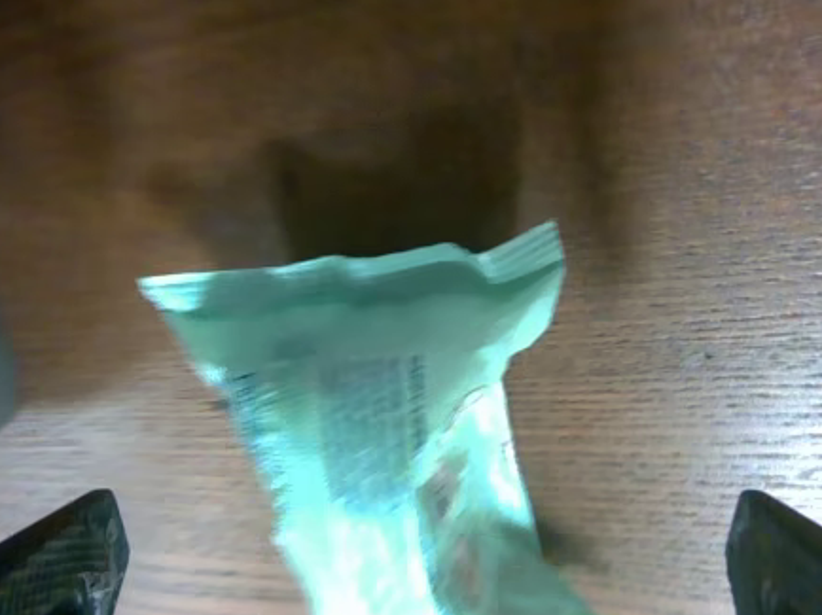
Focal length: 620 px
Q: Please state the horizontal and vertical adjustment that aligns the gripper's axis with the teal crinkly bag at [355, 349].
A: Left by 1.3 cm, up by 1.9 cm
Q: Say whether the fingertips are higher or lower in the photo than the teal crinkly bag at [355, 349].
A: Lower
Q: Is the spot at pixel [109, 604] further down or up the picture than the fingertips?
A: Down
